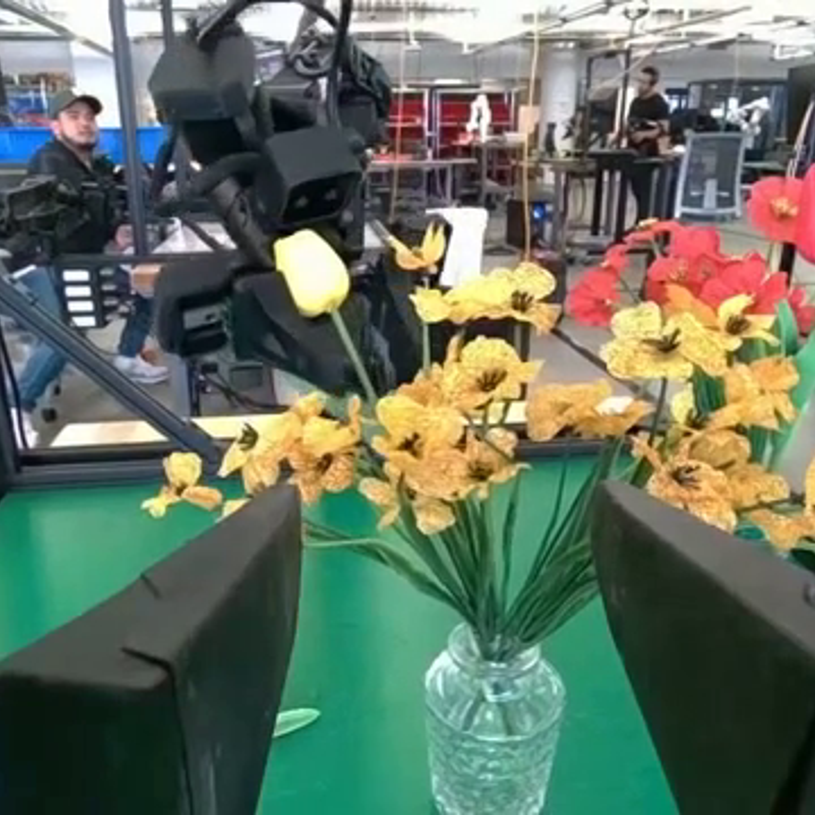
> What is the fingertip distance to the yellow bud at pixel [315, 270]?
It's 30.2 centimetres.
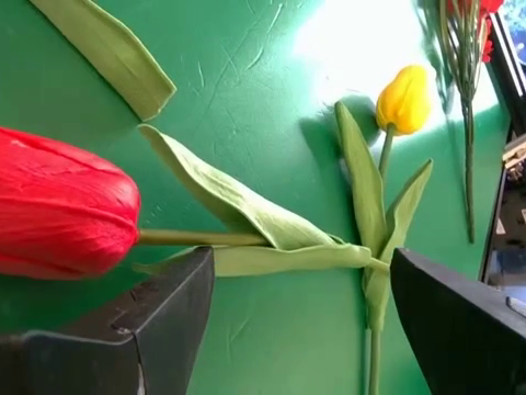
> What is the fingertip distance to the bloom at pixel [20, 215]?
It's 7.2 centimetres.
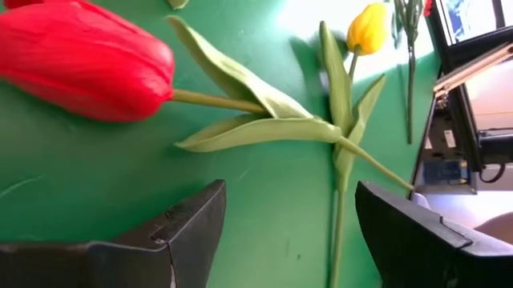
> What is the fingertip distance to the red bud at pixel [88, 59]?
It's 8.1 centimetres.
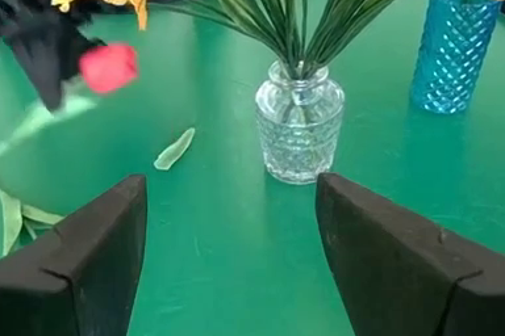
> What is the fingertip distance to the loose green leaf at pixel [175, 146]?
It's 33.7 centimetres.
